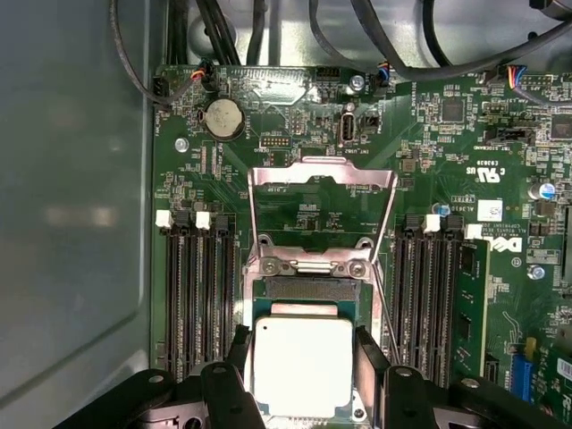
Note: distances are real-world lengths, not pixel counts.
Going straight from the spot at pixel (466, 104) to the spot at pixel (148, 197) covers 18.1 centimeters.
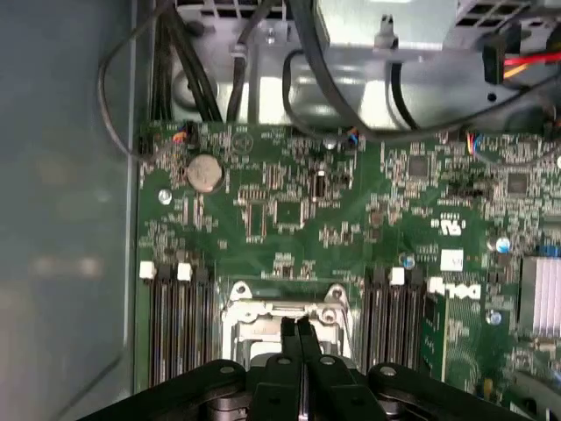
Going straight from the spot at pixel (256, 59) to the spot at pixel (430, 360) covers 20.2 centimeters.
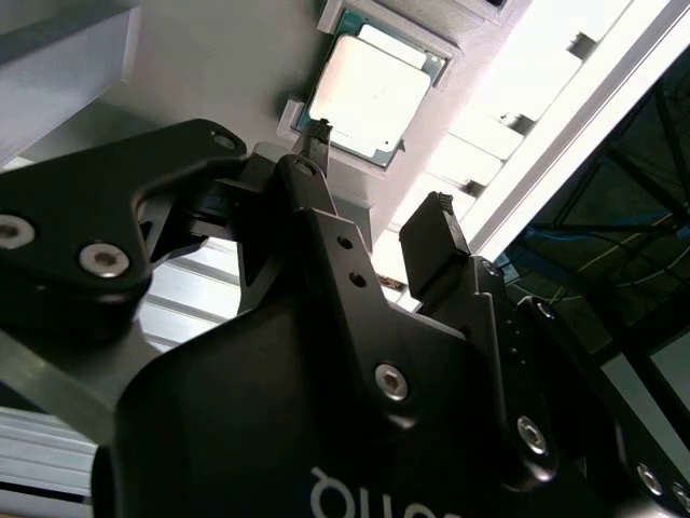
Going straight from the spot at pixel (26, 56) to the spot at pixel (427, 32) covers 13.4 centimeters.
